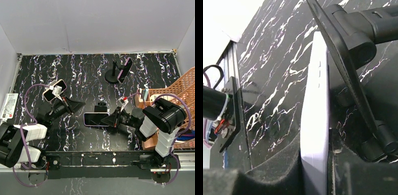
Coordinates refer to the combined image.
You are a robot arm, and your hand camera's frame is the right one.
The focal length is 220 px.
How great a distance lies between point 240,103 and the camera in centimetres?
46.1

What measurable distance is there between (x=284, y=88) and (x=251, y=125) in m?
0.091

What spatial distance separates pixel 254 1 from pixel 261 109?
0.434m

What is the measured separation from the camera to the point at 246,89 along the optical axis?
0.457m

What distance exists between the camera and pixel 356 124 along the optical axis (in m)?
0.190

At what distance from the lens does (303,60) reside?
1.031 feet

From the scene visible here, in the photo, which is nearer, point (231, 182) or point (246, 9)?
point (231, 182)

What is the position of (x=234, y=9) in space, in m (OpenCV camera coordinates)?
(-0.186, -0.251, 0.671)

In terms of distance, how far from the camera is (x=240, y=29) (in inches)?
27.73

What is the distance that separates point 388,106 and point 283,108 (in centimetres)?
16.8

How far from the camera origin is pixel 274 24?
47.7 cm

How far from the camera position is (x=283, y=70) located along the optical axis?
35.4cm

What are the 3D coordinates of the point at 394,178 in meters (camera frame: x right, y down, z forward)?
(0.014, 0.012, 0.030)

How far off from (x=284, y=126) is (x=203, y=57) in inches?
21.44

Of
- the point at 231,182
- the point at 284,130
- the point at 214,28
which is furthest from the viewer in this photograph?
the point at 214,28

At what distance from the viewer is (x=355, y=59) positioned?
10.6 cm

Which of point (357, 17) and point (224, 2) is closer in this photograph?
point (357, 17)
